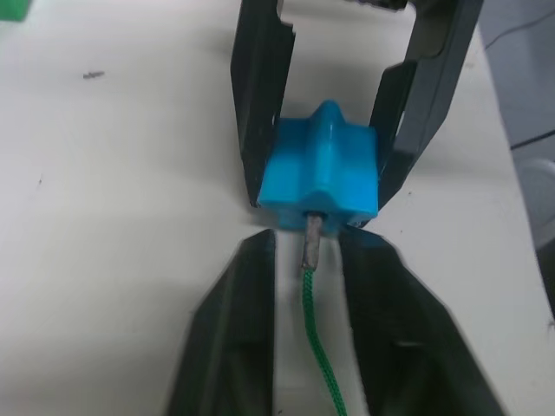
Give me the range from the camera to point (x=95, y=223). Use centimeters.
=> That's 10.5 cm.
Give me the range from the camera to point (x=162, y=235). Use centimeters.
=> That's 10.5 cm.
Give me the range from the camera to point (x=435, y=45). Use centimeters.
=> That's 8.8 cm.
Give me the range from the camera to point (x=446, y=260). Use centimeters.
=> That's 11.2 cm.
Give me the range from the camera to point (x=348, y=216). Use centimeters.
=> That's 9.2 cm.
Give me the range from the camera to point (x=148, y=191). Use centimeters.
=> That's 11.1 cm.
